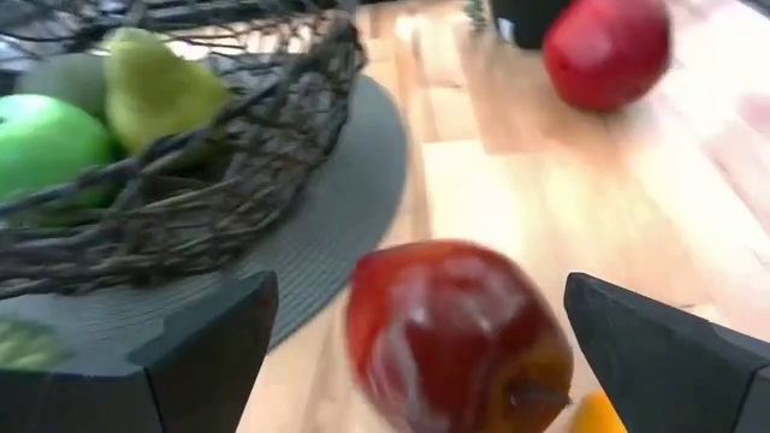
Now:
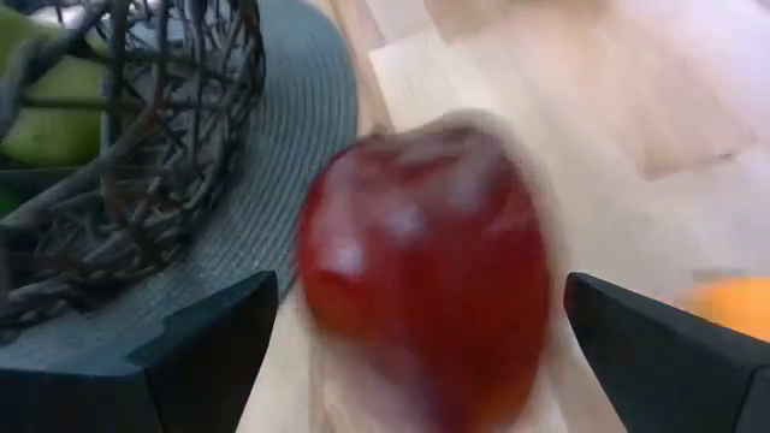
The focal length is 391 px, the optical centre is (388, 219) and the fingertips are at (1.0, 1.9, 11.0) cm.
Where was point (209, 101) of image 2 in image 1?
[286, 150]
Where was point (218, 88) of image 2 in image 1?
[297, 141]
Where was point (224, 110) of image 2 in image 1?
[297, 159]
